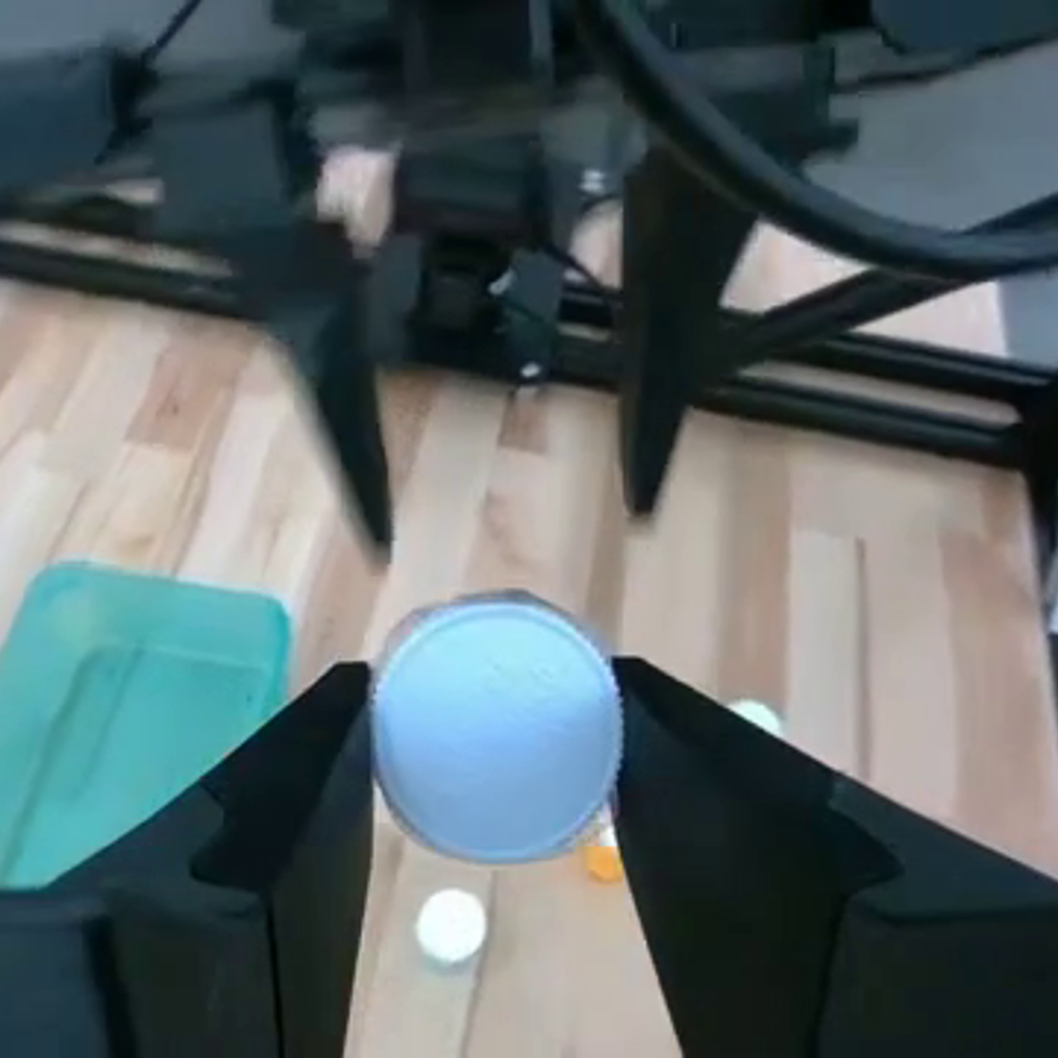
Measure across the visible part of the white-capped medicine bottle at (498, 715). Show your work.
True size ~ 2.8 cm
Endpoints: (498, 592), (498, 865)
Size in pixels = 865 - 592 = 273 px
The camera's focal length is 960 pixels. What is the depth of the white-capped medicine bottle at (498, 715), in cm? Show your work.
Distance from the camera = focal length * true size / size in pixels = 960 * 2.8 / 273 = 9.8 cm
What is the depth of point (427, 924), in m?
0.378
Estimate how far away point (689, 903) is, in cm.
8.1
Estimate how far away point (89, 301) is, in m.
0.641
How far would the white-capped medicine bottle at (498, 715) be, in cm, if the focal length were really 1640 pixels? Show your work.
Distance from the camera = focal length * true size / size in pixels = 1640 * 2.8 / 273 = 16.8 cm
